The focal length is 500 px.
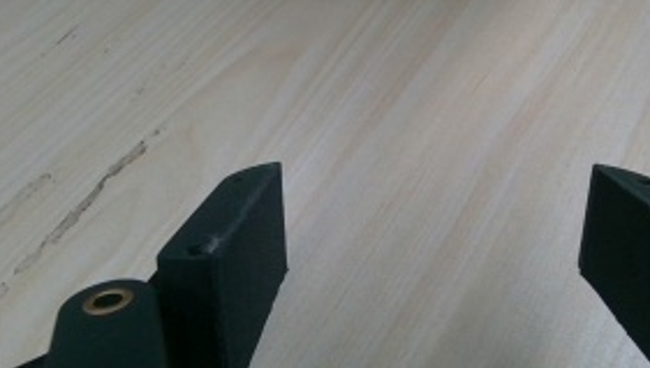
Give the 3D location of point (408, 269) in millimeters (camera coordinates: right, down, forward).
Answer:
(27, 27, 158)

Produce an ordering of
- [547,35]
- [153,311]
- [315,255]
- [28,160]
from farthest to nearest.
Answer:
1. [28,160]
2. [547,35]
3. [315,255]
4. [153,311]

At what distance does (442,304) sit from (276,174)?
0.253ft

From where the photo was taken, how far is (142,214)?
0.189 metres

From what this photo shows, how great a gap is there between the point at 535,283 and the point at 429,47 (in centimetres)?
10.4

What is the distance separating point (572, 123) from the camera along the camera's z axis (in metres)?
0.170

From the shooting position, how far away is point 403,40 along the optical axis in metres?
0.205

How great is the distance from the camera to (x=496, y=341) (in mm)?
142

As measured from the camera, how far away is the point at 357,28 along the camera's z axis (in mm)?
213

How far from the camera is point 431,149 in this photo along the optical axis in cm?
17.7

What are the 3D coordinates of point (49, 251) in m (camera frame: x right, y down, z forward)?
(-0.095, 0.023, 0.189)

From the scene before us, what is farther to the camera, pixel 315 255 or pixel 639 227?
pixel 315 255

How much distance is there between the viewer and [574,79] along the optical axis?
17.9cm

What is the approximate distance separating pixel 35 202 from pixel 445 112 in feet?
0.511

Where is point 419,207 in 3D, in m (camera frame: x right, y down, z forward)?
(0.032, 0.008, 0.167)

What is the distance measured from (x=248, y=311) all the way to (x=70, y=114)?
0.564ft

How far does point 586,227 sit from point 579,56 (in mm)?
109

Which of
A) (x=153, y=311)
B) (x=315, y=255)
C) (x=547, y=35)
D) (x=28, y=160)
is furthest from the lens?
(x=28, y=160)

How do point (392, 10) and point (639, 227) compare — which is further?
point (392, 10)

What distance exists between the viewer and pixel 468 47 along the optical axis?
0.644 ft

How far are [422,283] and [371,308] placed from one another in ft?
0.057

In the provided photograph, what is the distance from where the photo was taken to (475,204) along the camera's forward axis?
16.3 cm

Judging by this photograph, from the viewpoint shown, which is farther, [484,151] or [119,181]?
[119,181]
